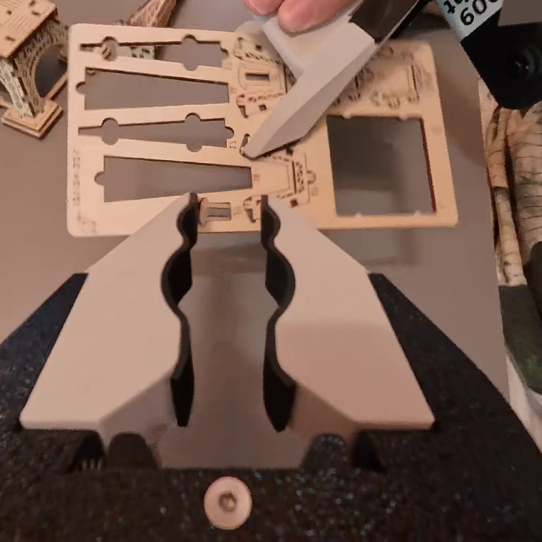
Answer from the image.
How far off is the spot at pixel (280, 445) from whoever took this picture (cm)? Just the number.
19.2
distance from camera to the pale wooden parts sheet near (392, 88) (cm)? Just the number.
17.9
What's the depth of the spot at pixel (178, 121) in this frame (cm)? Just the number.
15.0
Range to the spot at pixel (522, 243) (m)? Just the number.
0.303
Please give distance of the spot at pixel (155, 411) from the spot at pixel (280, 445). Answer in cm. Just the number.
13.7
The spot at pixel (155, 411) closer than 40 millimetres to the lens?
no
